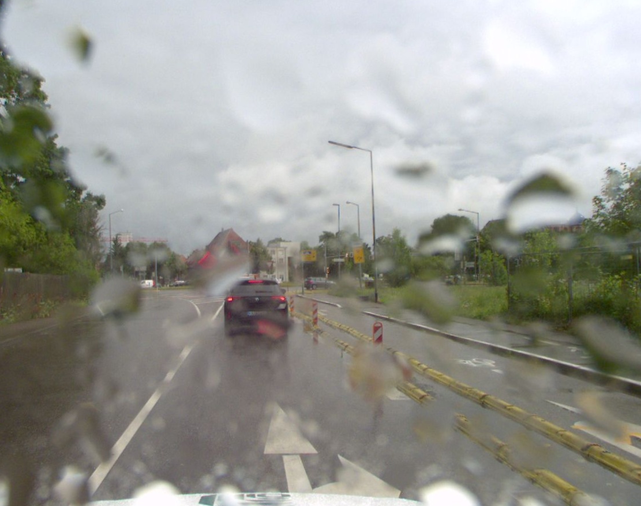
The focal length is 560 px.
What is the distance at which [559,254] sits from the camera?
17147 millimetres

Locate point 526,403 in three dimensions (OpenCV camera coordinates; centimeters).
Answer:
(237, 179, 702)

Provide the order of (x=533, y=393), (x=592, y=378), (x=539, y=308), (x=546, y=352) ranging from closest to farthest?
(x=533, y=393) < (x=592, y=378) < (x=546, y=352) < (x=539, y=308)

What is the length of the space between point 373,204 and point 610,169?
456 inches

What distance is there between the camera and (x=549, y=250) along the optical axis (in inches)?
677

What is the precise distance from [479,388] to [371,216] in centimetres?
2585

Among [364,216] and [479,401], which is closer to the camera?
[479,401]

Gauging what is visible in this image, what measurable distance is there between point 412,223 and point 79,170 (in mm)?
32824

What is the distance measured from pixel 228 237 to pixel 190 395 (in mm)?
49178

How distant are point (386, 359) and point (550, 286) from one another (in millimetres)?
9196

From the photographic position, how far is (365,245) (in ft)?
110

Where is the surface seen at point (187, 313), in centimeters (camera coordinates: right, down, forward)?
(-358, 158, 1434)

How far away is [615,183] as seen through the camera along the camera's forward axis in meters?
23.4

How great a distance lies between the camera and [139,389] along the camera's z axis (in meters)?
7.53

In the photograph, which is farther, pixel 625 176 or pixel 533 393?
pixel 625 176

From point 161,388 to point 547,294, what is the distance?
1226cm

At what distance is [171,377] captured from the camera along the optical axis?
330 inches

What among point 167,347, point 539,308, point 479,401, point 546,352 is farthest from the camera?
point 539,308

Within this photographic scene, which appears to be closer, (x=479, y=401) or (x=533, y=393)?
(x=479, y=401)

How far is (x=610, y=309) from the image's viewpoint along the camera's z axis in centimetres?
1331

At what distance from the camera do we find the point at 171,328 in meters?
17.1

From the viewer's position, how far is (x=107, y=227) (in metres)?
46.7

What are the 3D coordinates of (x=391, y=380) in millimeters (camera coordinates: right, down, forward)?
(968, 1864, 8372)
